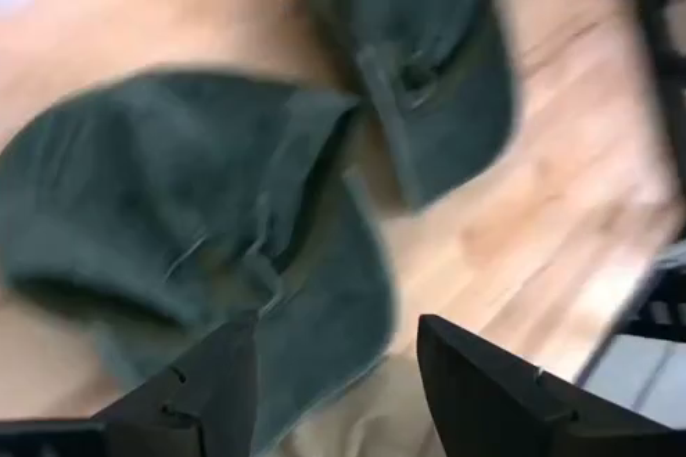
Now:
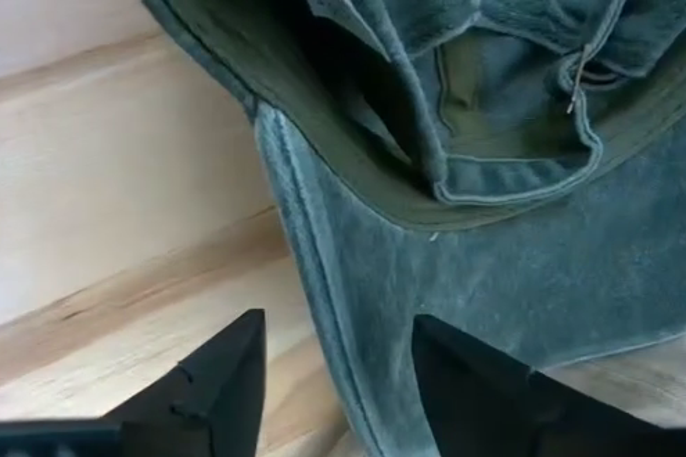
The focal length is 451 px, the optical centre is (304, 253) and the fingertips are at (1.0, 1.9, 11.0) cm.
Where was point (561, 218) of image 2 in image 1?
[280, 322]
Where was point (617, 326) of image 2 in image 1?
[342, 368]
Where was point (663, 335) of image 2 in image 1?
[368, 365]
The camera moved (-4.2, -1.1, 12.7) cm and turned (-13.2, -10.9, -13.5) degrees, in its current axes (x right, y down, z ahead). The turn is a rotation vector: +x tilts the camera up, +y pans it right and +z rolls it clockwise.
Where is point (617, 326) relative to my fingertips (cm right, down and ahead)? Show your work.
Match in image 1: (342, 368)
Lens distortion: small
Corrected for the turn = (342, 368) rotated by (13.2, 10.9, 13.5) degrees = (412, 280)
Disparity in x = 412 - 617 = -205 px
Pixels from centre = 412 - 304 = 108 px
Depth = (focal length × move right - pixels from centre × move ahead) / disparity = (451 × (-4.2) - 108 × 12.7) / (-205) = (-1894.2 - 1371.6) / (-205) = -3265.8 / (-205) = 15.9 cm
Right of the camera ≈ 11.2 cm
Down from the camera ≈ 2.6 cm
Offset = (right, down, depth) - fingertips = (11.2, 2.6, 15.9) - (1.0, 1.9, 11.0) = (10.2, 0.7, 4.9) cm
Between the fingers? no
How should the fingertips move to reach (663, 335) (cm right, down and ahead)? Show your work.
Match in image 1: (368, 365)
Lens distortion: small
Corrected for the turn = (368, 365) rotated by (13.2, 10.9, 13.5) degrees = (438, 284)
Disparity in x = 438 - 663 = -225 px
Pixels from centre = 438 - 304 = 134 px
Depth = (focal length × move right - pixels from centre × move ahead) / disparity = (451 × (-4.2) - 134 × 12.7) / (-225) = (-1894.2 - 1701.8) / (-225) = -3596 / (-225) = 16.0 cm
Right of the camera ≈ 12.9 cm
Down from the camera ≈ 3.0 cm
Offset = (right, down, depth) - fingertips = (12.9, 3.0, 16.0) - (1.0, 1.9, 11.0) = (11.9, 1.1, 5.0) cm
Between the fingers? no
